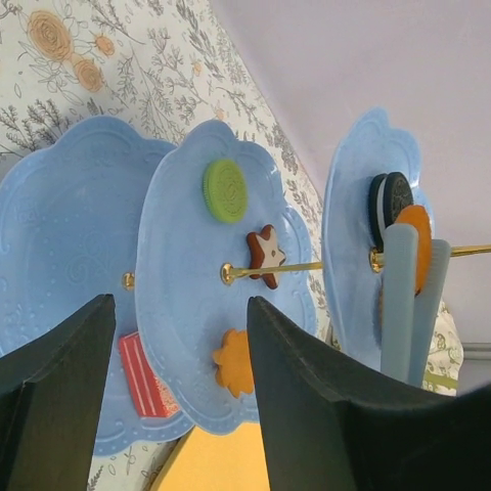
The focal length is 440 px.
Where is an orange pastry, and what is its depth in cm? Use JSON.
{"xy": [232, 355], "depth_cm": 27.4}
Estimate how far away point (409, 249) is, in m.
0.17
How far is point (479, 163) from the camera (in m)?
0.58
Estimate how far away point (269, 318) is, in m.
0.12
